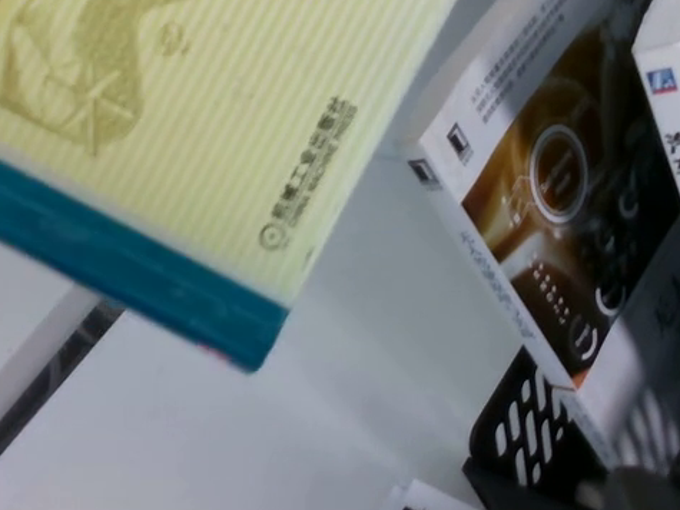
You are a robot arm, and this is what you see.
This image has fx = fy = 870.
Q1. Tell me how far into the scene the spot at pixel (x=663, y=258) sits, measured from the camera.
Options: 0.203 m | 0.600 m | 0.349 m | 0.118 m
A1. 0.349 m

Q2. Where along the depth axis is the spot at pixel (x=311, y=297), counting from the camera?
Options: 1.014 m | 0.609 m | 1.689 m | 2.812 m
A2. 0.609 m

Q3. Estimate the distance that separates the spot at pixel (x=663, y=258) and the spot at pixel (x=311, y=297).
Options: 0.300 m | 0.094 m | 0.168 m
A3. 0.300 m

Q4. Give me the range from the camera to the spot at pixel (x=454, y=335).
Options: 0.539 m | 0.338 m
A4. 0.539 m

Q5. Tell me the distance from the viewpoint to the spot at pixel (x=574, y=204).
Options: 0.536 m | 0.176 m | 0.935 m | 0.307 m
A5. 0.307 m

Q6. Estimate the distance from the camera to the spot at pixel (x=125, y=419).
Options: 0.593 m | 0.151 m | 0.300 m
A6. 0.593 m

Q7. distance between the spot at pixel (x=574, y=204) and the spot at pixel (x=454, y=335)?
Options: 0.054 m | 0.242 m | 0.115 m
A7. 0.242 m

